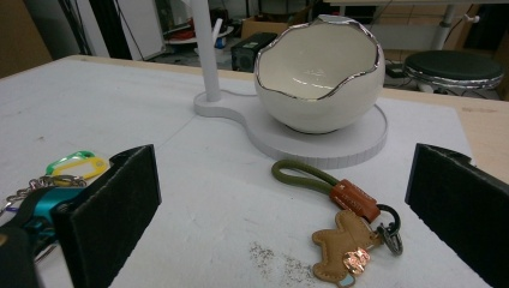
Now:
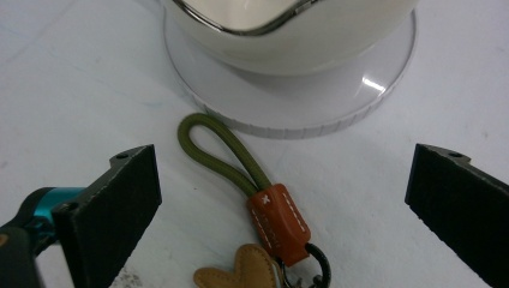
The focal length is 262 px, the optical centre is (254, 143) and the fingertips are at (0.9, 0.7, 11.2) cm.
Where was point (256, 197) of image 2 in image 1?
[335, 188]
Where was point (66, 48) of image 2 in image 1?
[185, 145]
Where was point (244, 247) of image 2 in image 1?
[339, 213]
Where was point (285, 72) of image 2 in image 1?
[328, 127]
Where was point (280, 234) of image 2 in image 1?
[359, 201]
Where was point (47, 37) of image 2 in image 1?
[172, 141]
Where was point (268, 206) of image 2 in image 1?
[345, 188]
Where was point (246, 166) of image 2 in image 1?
[320, 177]
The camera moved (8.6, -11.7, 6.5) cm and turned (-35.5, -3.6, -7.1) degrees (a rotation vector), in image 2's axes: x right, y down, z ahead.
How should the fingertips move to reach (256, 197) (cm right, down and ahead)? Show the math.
Match in image 1: (335, 188)
Lens distortion: small
Corrected for the turn = (335, 188) rotated by (35.5, 3.6, 7.1) degrees = (365, 29)
Shift in y = 29 - 197 = -168 px
Pixels from centre = 29 - 143 = -114 px
Depth = (focal length * move down - pixels from centre * move ahead) / shift = (262 * (-11.7) - (-114) * 6.5) / (-168) = (-3065.4 - (-741)) / (-168) = -2324.4 / (-168) = 13.8 cm
Right of the camera = (x - centre x) * depth / focal length = (256 - 254) * 13.8 / 262 = 0.1 cm
Down from the camera = (y - centre y) * depth / focal length = (197 - 143) * 13.8 / 262 = 2.8 cm
From the fingertips = (right, down, depth) - fingertips = (0.1, 2.8, 13.8) - (0.9, 0.7, 11.2) = (-0.8, 2.1, 2.6) cm
Is that point where the fingertips would close? no
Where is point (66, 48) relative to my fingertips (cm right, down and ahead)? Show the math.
Match in image 1: (185, 145)
Lens distortion: small
Corrected for the turn = (185, 145) rotated by (35.5, 3.6, 7.1) degrees = (201, -49)
Shift in x = 201 - 66 = 135 px
Pixels from centre = 201 - 254 = -53 px
Depth = (focal length * move right - pixels from centre * move ahead) / shift = (262 * 8.6 - (-53) * 6.5) / 135 = (2253.2 - (-344.5)) / 135 = 2597.7 / 135 = 19.2 cm
Right of the camera ≈ -13.9 cm
Down from the camera ≈ -7.1 cm
From the fingertips = (right, down, depth) - fingertips = (-13.9, -7.1, 19.2) - (0.9, 0.7, 11.2) = (-14.8, -7.8, 8.0) cm
Is that point where the fingertips would close? no
